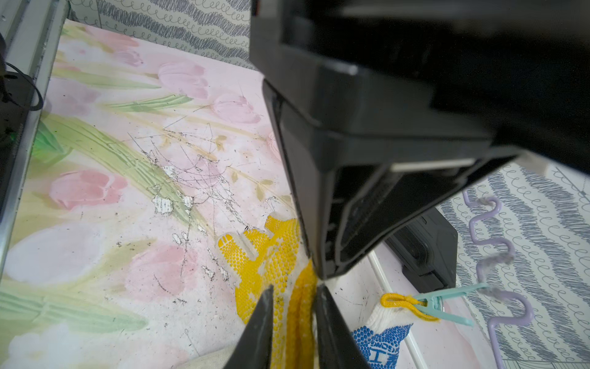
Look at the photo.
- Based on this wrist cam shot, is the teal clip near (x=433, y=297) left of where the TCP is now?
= nope
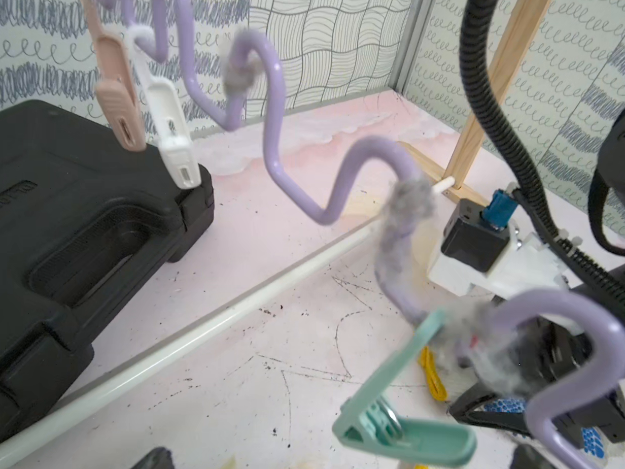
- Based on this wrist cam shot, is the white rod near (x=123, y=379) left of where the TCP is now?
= yep
